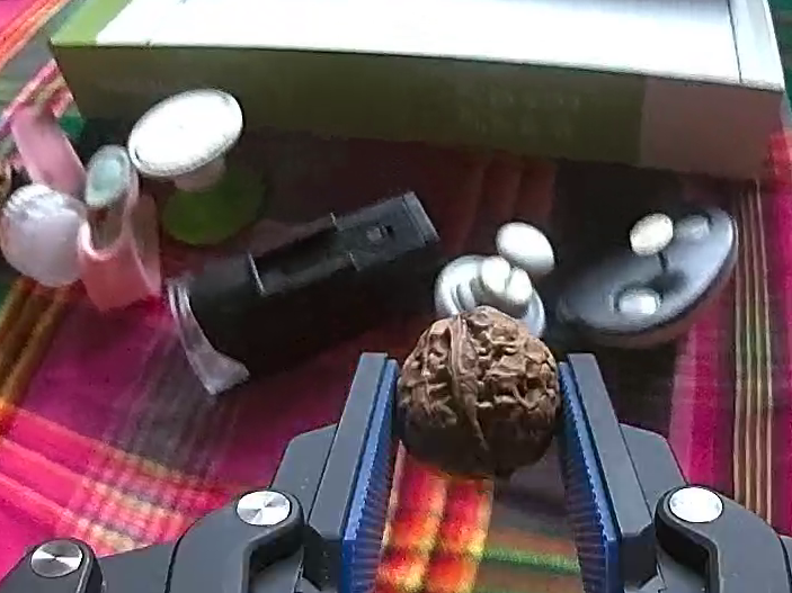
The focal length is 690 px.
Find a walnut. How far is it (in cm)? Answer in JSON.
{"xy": [481, 404], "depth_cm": 10.5}
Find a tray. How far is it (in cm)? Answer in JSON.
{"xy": [701, 111], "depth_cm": 17.8}
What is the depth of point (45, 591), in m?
0.056
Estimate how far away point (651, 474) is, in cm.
8.4
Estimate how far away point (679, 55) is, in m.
0.233
